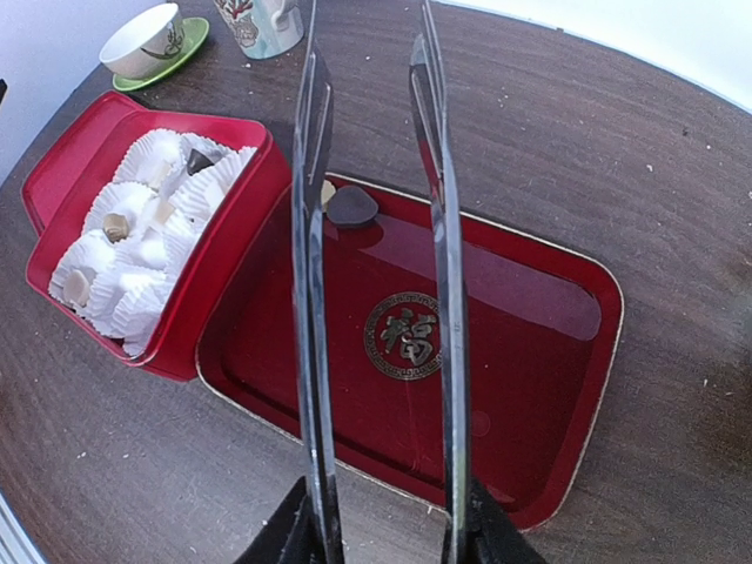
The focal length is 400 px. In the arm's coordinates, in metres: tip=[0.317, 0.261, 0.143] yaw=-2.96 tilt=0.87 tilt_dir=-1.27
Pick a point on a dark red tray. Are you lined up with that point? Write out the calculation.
Dark red tray: pixel (544, 304)
Going straight down, the gripper lands at: (419, 472)
Error right in the image ≈ 0.083 m
Error up in the image ≈ 0.096 m
Image right, in the arm's axes = (cos(yaw), sin(yaw)) = (cos(-2.96), sin(-2.96)) = (-0.984, -0.181)
Image up, in the arm's axes = (-sin(yaw), cos(yaw)) = (0.181, -0.984)
Move = error right * image right + error up * image up = 0.083 * (-0.984, -0.181) + 0.096 * (0.181, -0.984) = (-0.064, -0.109) m
Target = tip + move = (0.317, 0.261) + (-0.064, -0.109) = (0.253, 0.152) m
Distance to move = sqrt((-0.064)^2 + (-0.109)^2) = 0.126 m
Lined up (within 0.02 m)? 0.126 >= 0.02, so no
